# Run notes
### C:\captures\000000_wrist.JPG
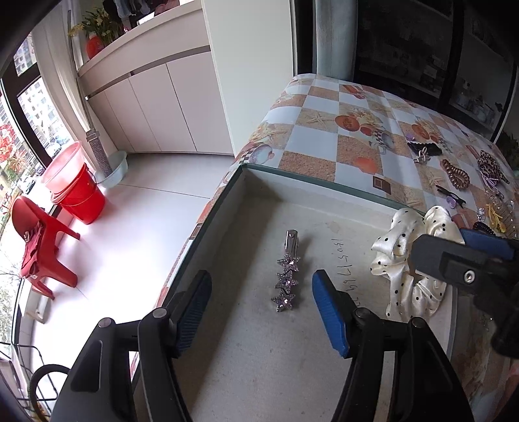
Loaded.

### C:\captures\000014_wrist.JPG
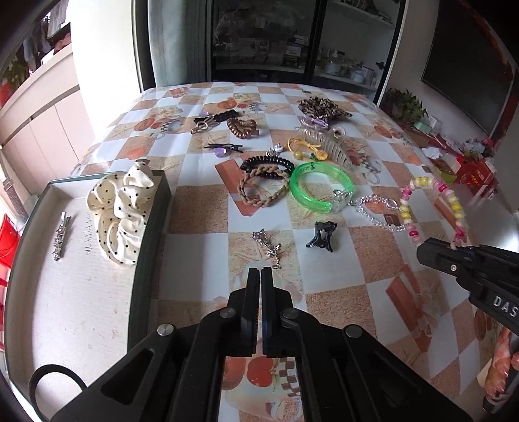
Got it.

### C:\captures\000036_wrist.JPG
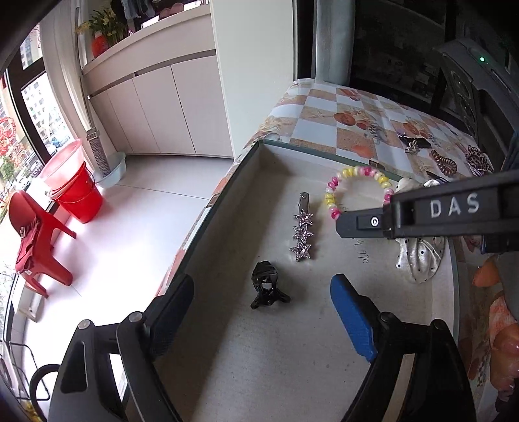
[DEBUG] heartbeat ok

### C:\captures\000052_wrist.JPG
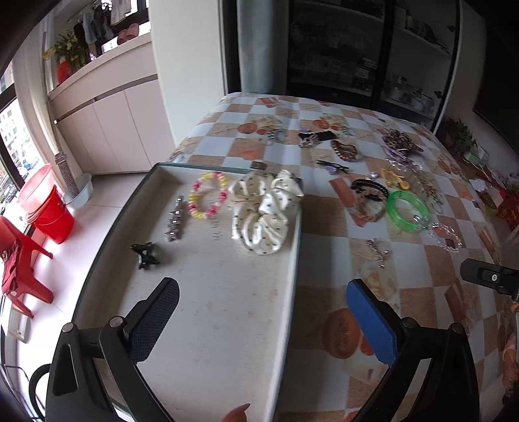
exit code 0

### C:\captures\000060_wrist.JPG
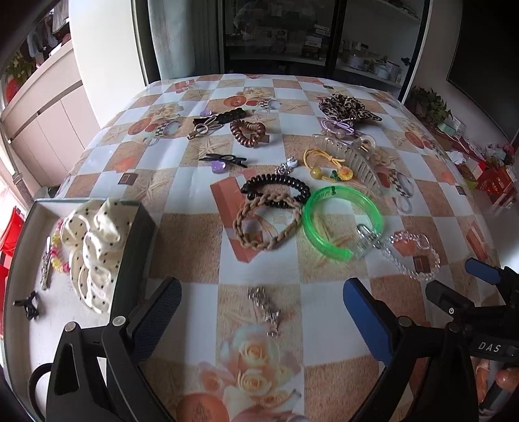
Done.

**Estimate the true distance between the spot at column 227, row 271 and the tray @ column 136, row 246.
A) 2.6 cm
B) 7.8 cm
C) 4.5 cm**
B

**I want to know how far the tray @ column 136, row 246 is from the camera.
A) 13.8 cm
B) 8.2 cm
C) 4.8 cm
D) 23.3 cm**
A

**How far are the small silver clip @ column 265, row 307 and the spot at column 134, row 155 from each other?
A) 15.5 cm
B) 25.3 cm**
B

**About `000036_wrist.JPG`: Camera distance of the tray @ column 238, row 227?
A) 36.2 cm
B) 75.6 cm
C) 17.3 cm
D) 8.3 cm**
C

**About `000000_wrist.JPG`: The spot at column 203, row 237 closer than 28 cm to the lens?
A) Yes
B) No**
A

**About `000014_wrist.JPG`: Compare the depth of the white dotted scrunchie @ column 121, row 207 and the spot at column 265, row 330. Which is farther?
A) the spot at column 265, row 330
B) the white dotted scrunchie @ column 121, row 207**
B

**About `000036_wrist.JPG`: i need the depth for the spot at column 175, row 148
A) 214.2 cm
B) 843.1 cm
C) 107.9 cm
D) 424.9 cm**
C

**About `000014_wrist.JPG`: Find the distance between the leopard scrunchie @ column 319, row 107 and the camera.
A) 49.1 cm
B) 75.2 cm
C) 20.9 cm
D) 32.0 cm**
D

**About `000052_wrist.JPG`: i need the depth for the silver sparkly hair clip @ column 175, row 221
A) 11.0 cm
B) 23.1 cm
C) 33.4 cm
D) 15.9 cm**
B

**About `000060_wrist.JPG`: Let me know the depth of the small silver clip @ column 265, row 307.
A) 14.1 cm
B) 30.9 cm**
A

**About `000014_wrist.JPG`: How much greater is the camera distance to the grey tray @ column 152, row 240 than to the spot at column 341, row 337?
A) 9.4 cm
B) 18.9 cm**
A

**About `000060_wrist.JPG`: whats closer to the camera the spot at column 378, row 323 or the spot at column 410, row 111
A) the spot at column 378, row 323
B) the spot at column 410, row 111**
A

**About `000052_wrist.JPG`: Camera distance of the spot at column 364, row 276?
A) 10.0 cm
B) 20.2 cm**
B

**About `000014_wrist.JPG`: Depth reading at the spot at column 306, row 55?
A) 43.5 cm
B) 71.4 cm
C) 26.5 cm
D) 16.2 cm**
B

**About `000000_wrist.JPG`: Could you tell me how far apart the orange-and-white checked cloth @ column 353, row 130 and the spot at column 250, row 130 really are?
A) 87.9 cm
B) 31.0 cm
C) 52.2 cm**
C

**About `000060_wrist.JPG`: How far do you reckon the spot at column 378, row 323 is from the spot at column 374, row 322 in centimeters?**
0.4 cm

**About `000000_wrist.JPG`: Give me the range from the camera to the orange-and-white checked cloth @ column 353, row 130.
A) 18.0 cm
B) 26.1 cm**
B

